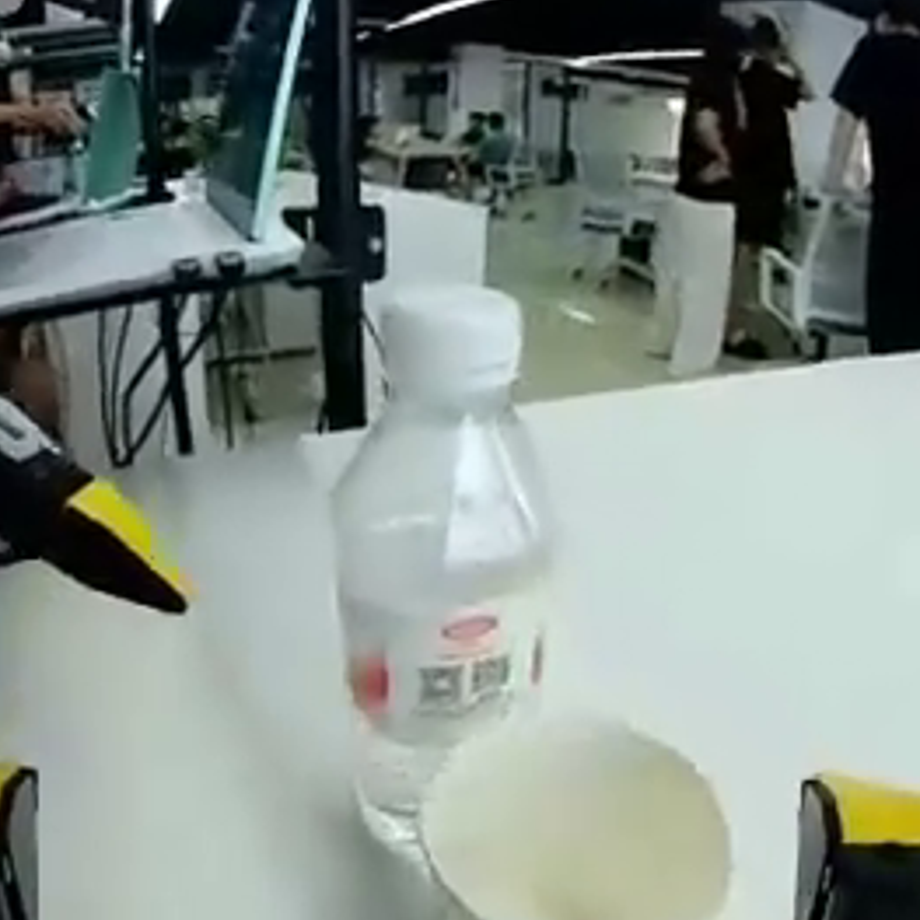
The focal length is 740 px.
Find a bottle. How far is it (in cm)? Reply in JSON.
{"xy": [439, 498], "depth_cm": 17.2}
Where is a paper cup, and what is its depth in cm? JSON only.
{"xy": [571, 834], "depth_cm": 15.4}
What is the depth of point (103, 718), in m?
0.274
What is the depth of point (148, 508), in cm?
43.5
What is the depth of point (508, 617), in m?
0.179
